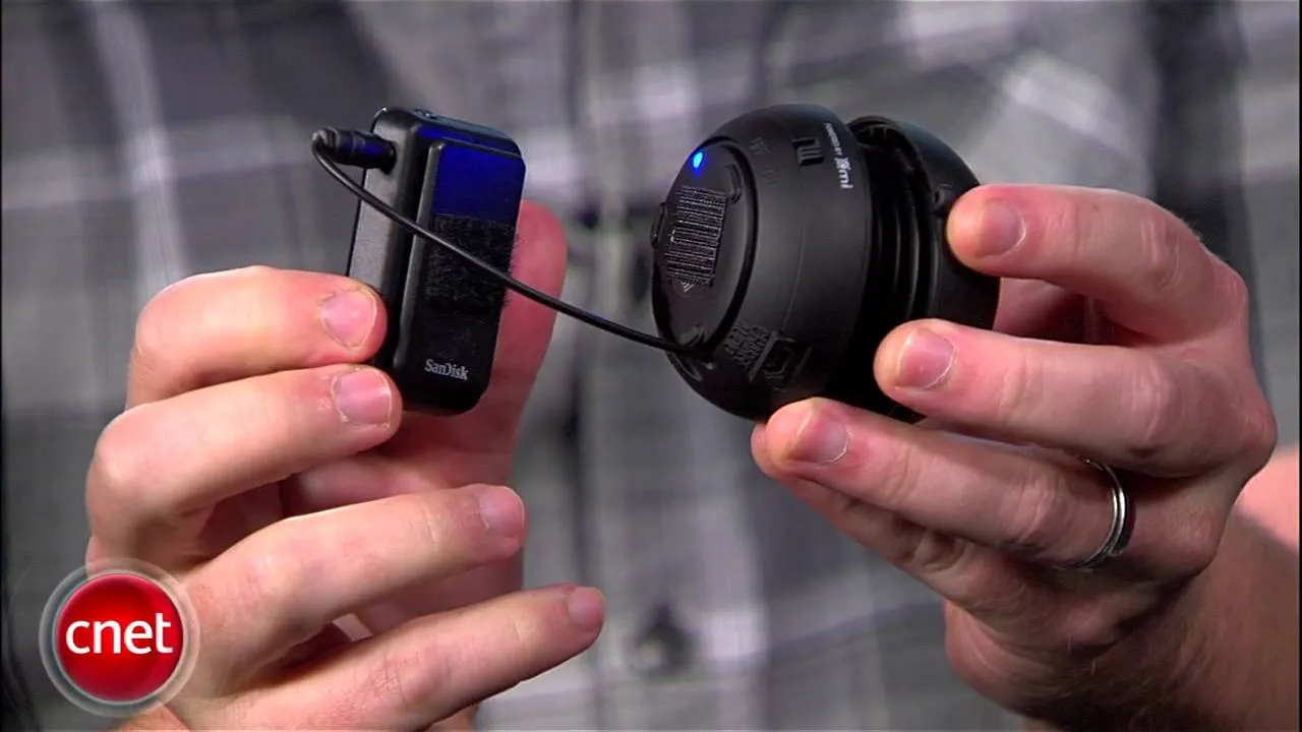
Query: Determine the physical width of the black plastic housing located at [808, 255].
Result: approx. 60 mm
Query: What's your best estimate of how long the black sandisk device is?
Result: approx. 53 mm
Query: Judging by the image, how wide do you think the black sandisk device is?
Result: approx. 29 mm
